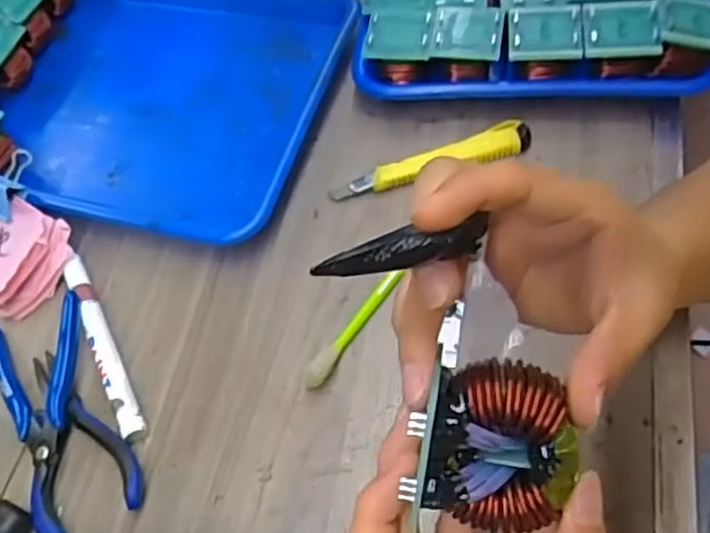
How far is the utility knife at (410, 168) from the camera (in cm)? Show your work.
Opposite edges: (330, 198), (530, 132)
True size across the view ~ 14.2 cm
Size in the image = sqrt((530 - 330)**2 + (198 - 132)**2) = 211 px
Focal length ~ 680 px
Distance = focal length * true size / size in the image = 680 * 14.2 / 211 = 45.8 cm
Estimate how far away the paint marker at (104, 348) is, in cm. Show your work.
Opposite edges: (70, 258), (137, 441)
True size across the view ~ 12.3 cm
Size in the image = sqrt((137 - 70)**2 + (441 - 258)**2) = 195 px
Distance = focal length * true size / size in the image = 680 * 12.3 / 195 = 42.9 cm
